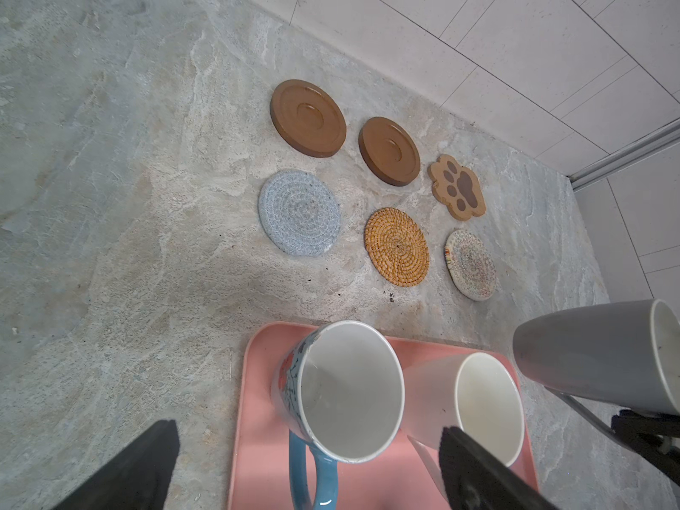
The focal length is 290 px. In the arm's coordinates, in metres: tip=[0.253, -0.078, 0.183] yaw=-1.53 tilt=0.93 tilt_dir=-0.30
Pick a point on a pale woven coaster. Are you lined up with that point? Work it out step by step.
Pale woven coaster: pixel (392, 236)
Where the gripper would land if lowered straight down: (219, 414)
Error right in the picture ≈ 0.205 m
Error up in the picture ≈ 0.202 m
Picture right, in the arm's axes = (cos(yaw), sin(yaw)) = (cos(-1.53), sin(-1.53)) = (0.041, -0.999)
Picture up, in the arm's axes = (-sin(yaw), cos(yaw)) = (0.999, 0.041)
Move = error right × picture right + error up × picture up = 0.205 × (0.041, -0.999) + 0.202 × (0.999, 0.041) = (0.210, -0.197) m
Goal = tip + move = (0.253, -0.078) + (0.210, -0.197) = (0.463, -0.275) m
Length of the move = √(0.210² + (-0.197)²) = 0.288 m
Lined up (within 0.02 m)? 0.288 ≥ 0.02, so no
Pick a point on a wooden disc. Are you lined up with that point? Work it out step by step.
Wooden disc: pixel (307, 117)
Where the gripper would land if lowered straight down: (219, 414)
Error right in the picture ≈ 0.074 m
Error up in the picture ≈ 0.341 m
Picture right, in the arm's axes = (cos(yaw), sin(yaw)) = (cos(-1.53), sin(-1.53)) = (0.041, -0.999)
Picture up, in the arm's axes = (-sin(yaw), cos(yaw)) = (0.999, 0.041)
Move = error right × picture right + error up × picture up = 0.074 × (0.041, -0.999) + 0.341 × (0.999, 0.041) = (0.344, -0.060) m
Goal = tip + move = (0.253, -0.078) + (0.344, -0.060) = (0.597, -0.138) m
Length of the move = √(0.344² + (-0.060)²) = 0.349 m
Lined up (within 0.02 m)? 0.349 ≥ 0.02, so no
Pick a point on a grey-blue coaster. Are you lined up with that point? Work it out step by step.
Grey-blue coaster: pixel (299, 211)
Where the gripper would land if lowered straight down: (219, 414)
Error right in the picture ≈ 0.065 m
Error up in the picture ≈ 0.202 m
Picture right, in the arm's axes = (cos(yaw), sin(yaw)) = (cos(-1.53), sin(-1.53)) = (0.041, -0.999)
Picture up, in the arm's axes = (-sin(yaw), cos(yaw)) = (0.999, 0.041)
Move = error right × picture right + error up × picture up = 0.065 × (0.041, -0.999) + 0.202 × (0.999, 0.041) = (0.204, -0.057) m
Goal = tip + move = (0.253, -0.078) + (0.204, -0.057) = (0.457, -0.135) m
Length of the move = √(0.204² + (-0.057)²) = 0.212 m
Lined up (within 0.02 m)? 0.212 ≥ 0.02, so no
